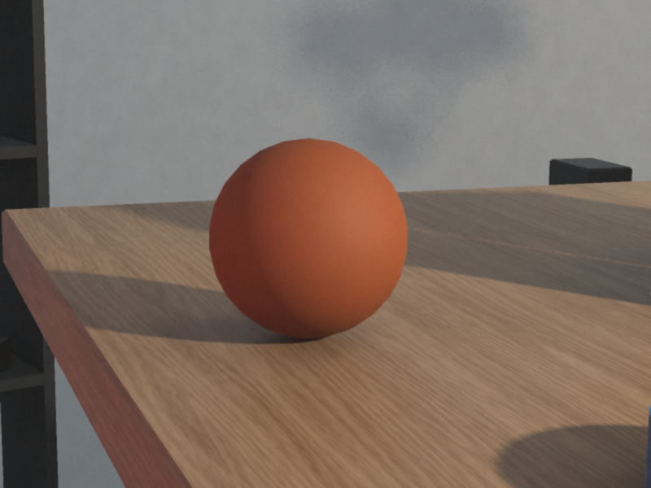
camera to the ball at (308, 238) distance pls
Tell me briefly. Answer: The estimated depth of the ball at (308, 238) from the camera is 42 centimeters.
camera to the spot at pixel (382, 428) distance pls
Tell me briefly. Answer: The estimated depth of the spot at pixel (382, 428) from the camera is 36 centimeters.
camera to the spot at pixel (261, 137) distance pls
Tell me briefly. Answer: The estimated depth of the spot at pixel (261, 137) from the camera is 407 centimeters.
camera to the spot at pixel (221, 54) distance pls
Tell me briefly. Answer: The estimated depth of the spot at pixel (221, 54) from the camera is 405 centimeters.
